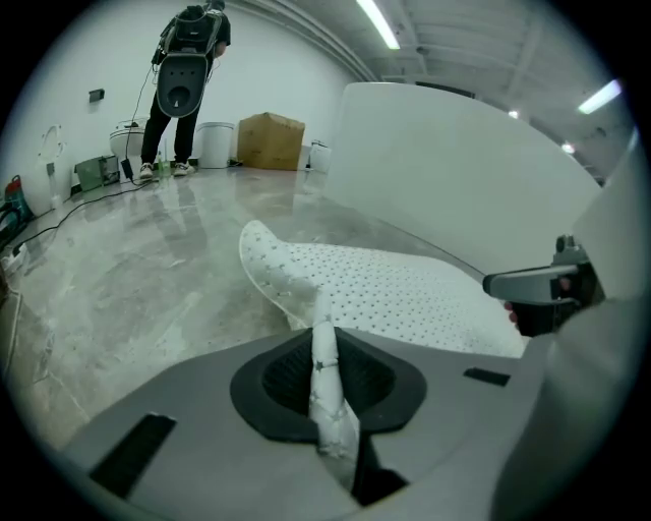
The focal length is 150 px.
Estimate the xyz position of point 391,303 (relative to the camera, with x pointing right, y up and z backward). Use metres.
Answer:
(0.087, -0.060, -0.182)

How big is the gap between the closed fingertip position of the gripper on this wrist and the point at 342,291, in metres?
0.077

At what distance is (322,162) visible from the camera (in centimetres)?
263.9

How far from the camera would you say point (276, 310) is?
0.562 ft

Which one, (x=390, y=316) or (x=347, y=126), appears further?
(x=347, y=126)

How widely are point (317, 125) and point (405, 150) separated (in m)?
3.011

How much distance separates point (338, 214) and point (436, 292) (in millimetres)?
423

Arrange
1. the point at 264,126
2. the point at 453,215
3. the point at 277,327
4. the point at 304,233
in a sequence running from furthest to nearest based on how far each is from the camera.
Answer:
the point at 264,126, the point at 453,215, the point at 304,233, the point at 277,327

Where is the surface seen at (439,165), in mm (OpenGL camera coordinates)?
(406, 318, -411)

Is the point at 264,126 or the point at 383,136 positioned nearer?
the point at 383,136

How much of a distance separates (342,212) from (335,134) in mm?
3465

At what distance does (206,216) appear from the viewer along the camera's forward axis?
0.344 meters

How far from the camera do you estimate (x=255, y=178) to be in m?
0.932

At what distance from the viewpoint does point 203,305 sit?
0.499ft

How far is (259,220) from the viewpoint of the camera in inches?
14.89

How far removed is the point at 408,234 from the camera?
0.546 meters

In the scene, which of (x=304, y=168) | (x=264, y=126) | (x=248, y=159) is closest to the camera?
(x=264, y=126)

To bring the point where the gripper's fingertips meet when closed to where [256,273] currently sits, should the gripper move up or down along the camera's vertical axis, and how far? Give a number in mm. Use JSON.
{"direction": "up", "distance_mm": 36}

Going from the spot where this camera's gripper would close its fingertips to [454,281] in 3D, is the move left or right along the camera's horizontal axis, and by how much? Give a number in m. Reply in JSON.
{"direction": "right", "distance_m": 0.260}

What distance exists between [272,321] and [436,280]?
0.284 m

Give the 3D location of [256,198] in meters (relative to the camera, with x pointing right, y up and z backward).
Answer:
(-0.248, 0.216, -0.529)

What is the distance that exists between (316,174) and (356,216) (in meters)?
1.680

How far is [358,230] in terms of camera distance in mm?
456

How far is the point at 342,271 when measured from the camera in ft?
0.712

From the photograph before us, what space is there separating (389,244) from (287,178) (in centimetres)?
103.4

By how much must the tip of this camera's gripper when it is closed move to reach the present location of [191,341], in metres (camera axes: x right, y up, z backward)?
(-0.142, -0.033, -0.006)
